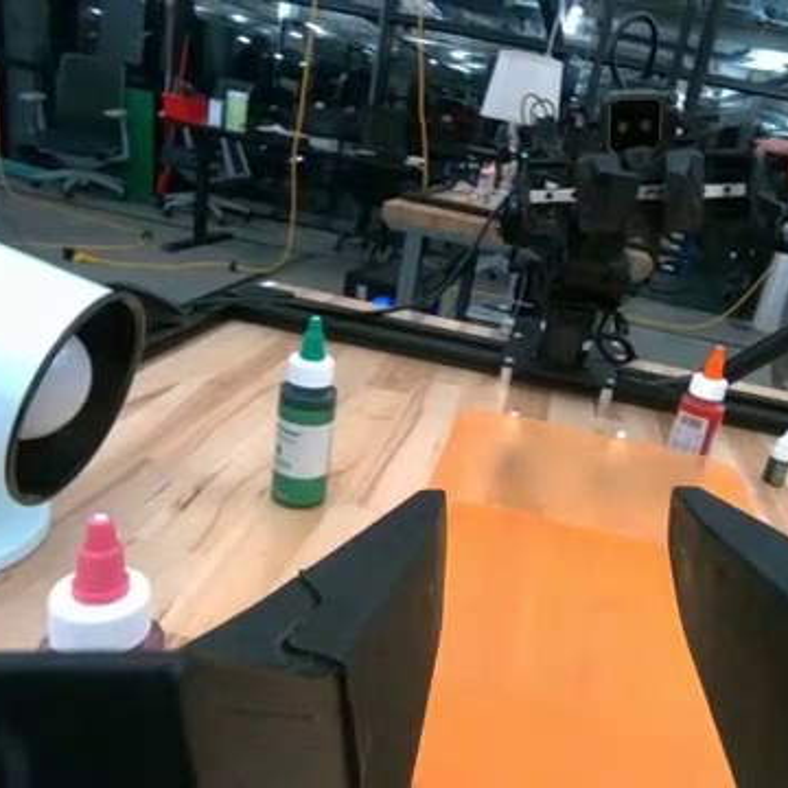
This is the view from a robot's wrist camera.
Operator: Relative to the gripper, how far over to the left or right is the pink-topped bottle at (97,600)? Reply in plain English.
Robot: The horizontal offset in the image from the tool tip to the pink-topped bottle at (97,600) is 12.8 centimeters left.
